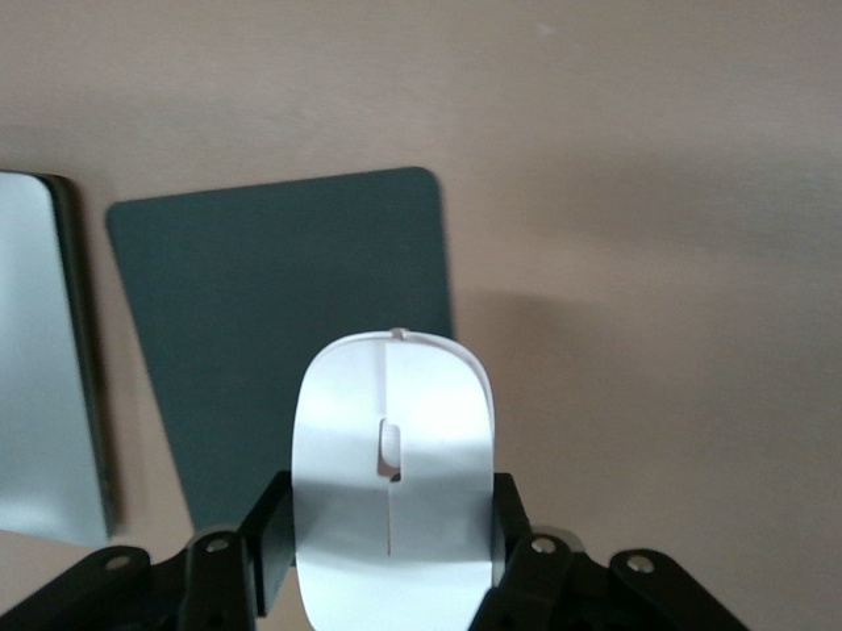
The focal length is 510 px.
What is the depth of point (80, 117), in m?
0.224
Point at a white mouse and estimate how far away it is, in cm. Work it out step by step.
Position in the image: (392, 434)
Edges: (292, 479), (492, 479)
Apparent size = 492 − 292 = 200 px
Actual size ≈ 5.6 cm
Distance from the camera = focal length × actual size / apparent size = 510 × 5.6 / 200 = 14.3 cm
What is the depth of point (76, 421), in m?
0.265
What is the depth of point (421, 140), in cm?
20.4
